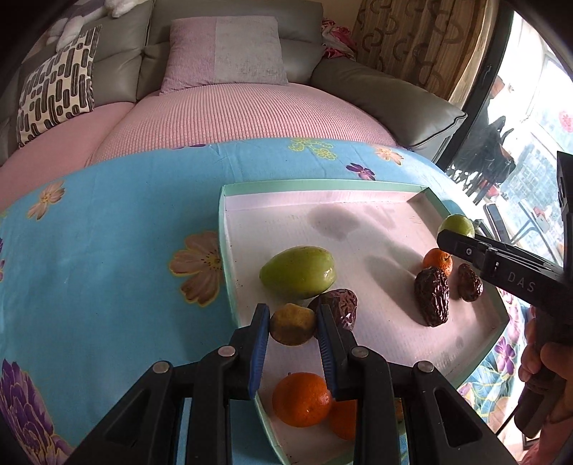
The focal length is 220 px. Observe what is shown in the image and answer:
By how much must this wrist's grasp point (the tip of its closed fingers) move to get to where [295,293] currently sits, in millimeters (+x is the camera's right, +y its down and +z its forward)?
(4, -7, 18)

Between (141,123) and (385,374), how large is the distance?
521 mm

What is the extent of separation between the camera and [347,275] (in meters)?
0.19

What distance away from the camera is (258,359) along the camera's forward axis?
0.08 meters

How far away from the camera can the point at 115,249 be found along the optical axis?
0.526 feet

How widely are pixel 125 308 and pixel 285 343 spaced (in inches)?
5.13

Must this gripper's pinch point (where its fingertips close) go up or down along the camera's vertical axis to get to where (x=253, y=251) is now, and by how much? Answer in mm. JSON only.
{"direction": "up", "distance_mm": 35}

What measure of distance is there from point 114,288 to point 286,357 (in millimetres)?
153

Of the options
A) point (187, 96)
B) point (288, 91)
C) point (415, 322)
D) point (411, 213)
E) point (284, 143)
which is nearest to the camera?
point (415, 322)

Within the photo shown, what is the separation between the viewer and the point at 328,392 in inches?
4.23

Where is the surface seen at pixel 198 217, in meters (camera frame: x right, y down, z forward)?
(-0.091, -0.034, 0.202)

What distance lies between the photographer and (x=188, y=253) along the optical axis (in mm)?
178

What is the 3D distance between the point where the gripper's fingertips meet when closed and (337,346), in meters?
0.05

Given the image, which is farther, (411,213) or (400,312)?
(411,213)

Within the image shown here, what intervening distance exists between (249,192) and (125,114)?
0.70 metres

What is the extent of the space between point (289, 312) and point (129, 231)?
178 millimetres

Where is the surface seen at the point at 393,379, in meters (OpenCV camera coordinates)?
(0.038, 0.047, 0.065)

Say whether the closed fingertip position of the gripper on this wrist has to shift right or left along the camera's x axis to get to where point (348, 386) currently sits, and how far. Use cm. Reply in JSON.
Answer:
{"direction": "right", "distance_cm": 2.1}

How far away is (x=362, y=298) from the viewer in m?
0.18

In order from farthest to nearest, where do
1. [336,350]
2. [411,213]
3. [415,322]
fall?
[411,213] > [415,322] > [336,350]

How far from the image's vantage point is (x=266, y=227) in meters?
0.21

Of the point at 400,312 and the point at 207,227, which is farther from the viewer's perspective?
the point at 207,227

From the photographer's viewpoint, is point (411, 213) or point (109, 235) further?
point (411, 213)

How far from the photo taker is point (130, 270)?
15.4cm

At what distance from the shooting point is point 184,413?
0.10 metres

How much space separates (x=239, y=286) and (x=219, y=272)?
0.074 ft

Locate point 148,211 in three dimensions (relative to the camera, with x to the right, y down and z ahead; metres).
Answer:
(-0.149, -0.042, 0.193)
